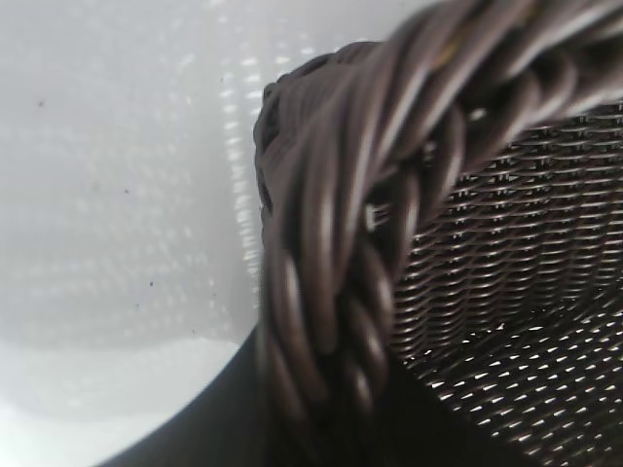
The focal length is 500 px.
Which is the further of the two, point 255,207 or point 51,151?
point 255,207

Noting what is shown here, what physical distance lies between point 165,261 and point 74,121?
0.06 meters

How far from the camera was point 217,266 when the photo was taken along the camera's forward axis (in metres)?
0.19

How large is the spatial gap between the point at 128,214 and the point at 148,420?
0.09 m

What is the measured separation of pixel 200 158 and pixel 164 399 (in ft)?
0.33

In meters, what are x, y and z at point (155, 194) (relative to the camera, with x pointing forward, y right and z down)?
(0.171, -0.055, -0.009)

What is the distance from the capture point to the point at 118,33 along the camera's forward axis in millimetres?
149

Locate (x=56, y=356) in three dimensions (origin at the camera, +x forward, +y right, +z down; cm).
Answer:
(17.8, -9.2, 4.8)

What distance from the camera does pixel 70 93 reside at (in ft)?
0.49

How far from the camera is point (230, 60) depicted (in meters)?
0.16

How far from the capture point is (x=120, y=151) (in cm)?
16.1

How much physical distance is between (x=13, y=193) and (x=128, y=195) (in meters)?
0.03

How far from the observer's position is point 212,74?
163 mm

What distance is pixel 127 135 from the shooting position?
0.525 ft

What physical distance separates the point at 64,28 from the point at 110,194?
1.99 inches

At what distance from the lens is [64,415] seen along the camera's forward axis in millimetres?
188

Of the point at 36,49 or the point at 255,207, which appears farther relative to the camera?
the point at 255,207

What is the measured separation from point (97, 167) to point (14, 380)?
8.2 centimetres

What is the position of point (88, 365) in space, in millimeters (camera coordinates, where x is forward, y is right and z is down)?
(184, -84, 53)

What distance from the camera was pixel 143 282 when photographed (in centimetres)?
18.1
